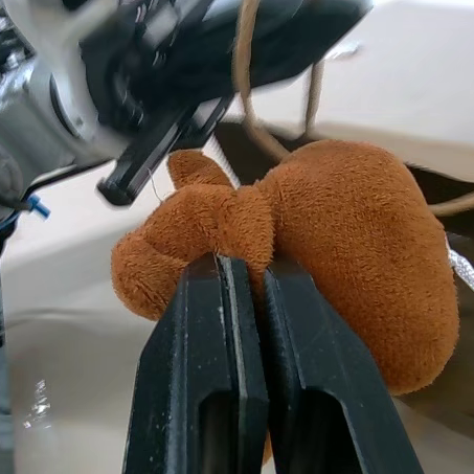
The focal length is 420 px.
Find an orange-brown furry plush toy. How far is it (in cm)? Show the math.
Position in the image: (342, 209)
Edges: (163, 202), (455, 292)
Size in pixels = sqrt((455 - 163)^2 + (292 - 202)^2) = 306 px
Physical size: about 7.4 cm
Depth = focal length * physical size / size in pixels = 420 * 7.4 / 306 = 10.2 cm
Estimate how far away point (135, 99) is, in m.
0.161
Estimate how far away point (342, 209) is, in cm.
9.8
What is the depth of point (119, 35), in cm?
13.7
